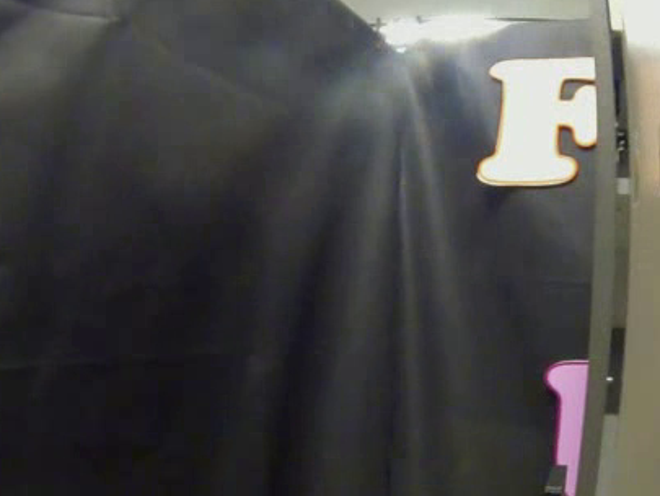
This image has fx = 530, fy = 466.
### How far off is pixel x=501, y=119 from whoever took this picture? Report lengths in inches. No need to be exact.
33

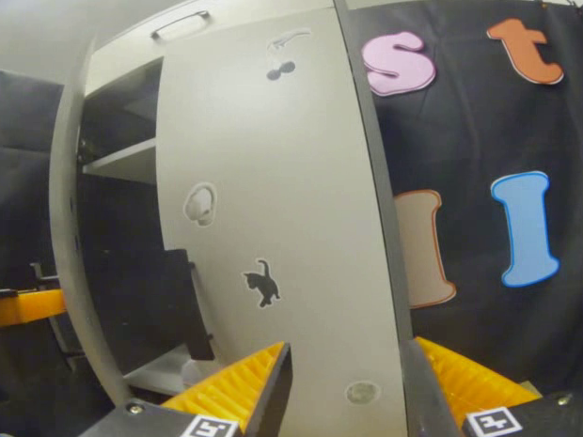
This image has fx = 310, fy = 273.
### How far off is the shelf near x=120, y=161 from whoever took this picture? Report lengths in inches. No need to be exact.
20

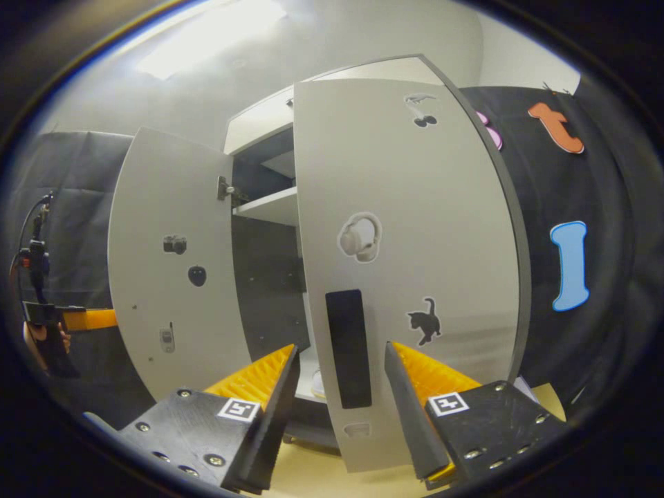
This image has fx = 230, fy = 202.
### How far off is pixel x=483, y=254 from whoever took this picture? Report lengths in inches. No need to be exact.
9

